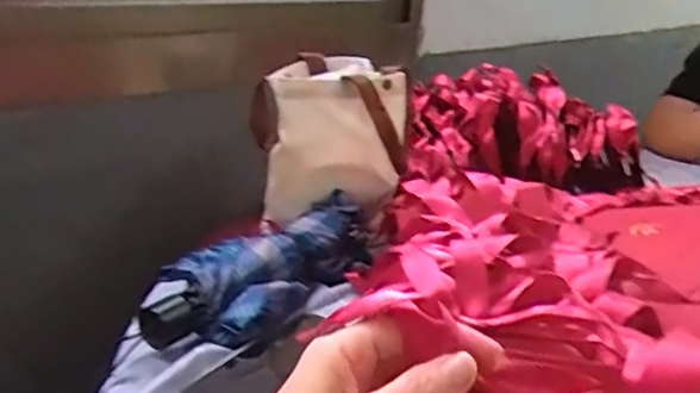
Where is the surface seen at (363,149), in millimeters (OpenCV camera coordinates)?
(15, -51, 728)

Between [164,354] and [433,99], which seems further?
[433,99]

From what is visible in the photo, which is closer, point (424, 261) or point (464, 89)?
point (424, 261)

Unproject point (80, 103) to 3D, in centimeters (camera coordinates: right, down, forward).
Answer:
(-33.7, -11.7, 84.2)

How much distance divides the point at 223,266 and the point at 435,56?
26.59 inches

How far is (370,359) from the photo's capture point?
28.7 cm

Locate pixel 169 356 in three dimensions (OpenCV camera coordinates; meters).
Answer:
(-0.146, 0.130, 0.546)

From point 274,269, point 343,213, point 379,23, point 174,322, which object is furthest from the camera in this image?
point 379,23

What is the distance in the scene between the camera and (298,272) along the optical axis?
64.4 centimetres

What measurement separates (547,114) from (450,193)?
0.836 ft

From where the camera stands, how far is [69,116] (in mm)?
839

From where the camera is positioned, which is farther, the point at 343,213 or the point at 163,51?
the point at 163,51

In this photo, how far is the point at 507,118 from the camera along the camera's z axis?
0.877m

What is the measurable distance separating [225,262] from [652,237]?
0.436 metres

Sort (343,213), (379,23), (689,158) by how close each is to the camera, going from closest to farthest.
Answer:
(343,213) < (379,23) < (689,158)

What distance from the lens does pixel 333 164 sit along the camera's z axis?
730mm

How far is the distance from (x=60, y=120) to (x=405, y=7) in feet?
1.778

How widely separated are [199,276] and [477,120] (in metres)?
0.418

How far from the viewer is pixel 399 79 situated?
738 mm

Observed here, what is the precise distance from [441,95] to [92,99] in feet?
1.515

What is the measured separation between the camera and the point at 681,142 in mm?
1174

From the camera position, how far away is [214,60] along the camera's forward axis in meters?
0.904

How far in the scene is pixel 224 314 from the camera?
0.576 metres
